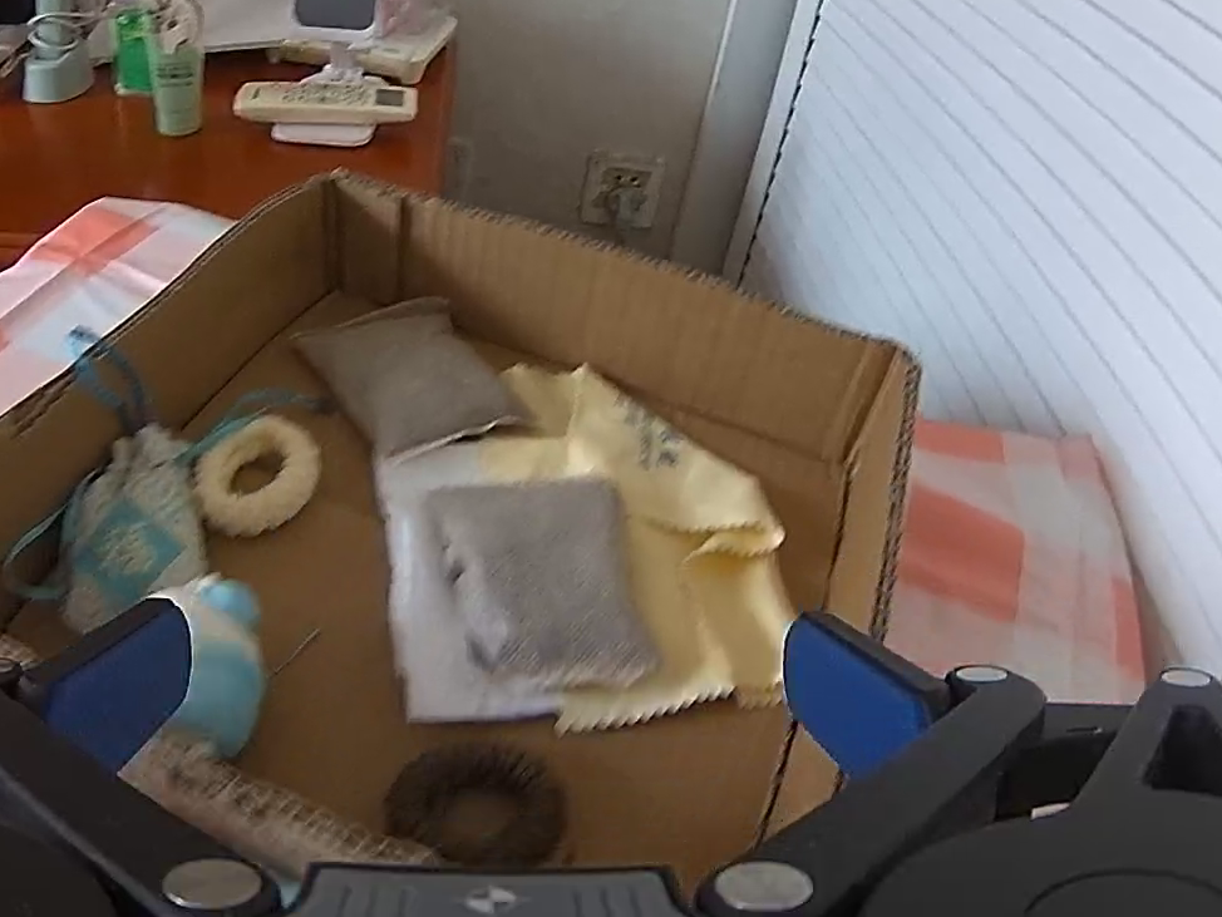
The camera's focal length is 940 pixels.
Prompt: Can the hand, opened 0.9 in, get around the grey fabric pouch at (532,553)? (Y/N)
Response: N

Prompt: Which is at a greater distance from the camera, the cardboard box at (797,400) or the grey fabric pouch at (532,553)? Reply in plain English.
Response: Seen from the camera, of the cardboard box at (797,400) and the grey fabric pouch at (532,553) the further one is the cardboard box.

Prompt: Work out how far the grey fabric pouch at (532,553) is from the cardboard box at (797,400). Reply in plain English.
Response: The real-world distance between the grey fabric pouch at (532,553) and the cardboard box at (797,400) is approximately 14.0 cm.

